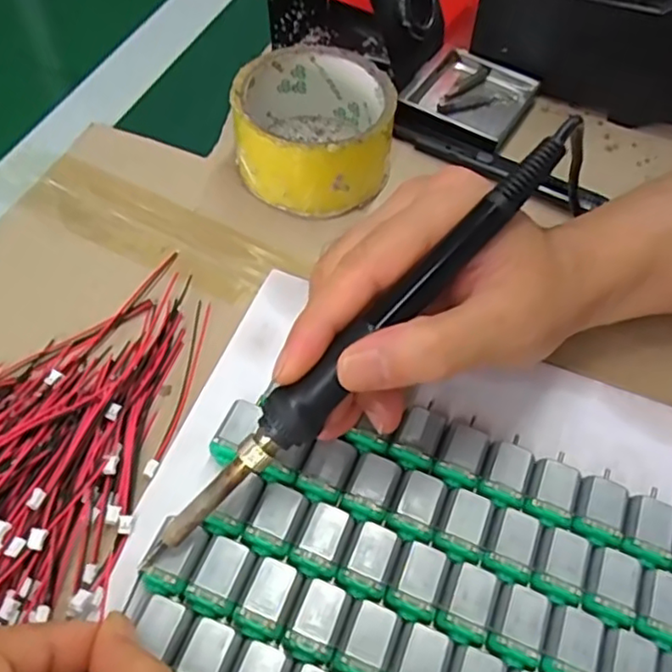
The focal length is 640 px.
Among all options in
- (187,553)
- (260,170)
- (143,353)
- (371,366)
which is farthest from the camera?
(260,170)

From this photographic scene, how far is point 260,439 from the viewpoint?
22.7 cm

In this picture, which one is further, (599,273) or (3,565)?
(599,273)

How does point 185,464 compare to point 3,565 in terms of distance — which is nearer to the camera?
point 3,565

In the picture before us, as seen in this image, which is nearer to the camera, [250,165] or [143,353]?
[143,353]

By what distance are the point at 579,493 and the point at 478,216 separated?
0.405ft

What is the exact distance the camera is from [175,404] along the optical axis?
287 mm

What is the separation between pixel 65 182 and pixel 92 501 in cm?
18.7

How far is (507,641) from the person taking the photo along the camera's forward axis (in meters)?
0.228

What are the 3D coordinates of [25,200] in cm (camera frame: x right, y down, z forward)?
(-16.6, -7.3, 34.5)

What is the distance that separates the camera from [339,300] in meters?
0.225

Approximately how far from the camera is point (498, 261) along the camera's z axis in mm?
234

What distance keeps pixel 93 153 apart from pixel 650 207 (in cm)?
29.3

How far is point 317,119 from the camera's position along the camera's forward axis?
38.9 cm

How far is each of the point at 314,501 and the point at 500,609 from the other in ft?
0.261

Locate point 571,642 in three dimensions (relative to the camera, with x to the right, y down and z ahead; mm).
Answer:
(84, 109, 228)

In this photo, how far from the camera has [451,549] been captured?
0.805 feet

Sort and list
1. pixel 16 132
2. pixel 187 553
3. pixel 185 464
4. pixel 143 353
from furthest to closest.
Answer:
pixel 16 132, pixel 143 353, pixel 185 464, pixel 187 553

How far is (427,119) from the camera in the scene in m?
0.381

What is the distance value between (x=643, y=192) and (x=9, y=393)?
30.0 cm

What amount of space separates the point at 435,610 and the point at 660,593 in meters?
0.085

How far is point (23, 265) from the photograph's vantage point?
324 mm

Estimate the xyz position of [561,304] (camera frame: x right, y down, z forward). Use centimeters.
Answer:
(8.3, -1.2, 23.6)
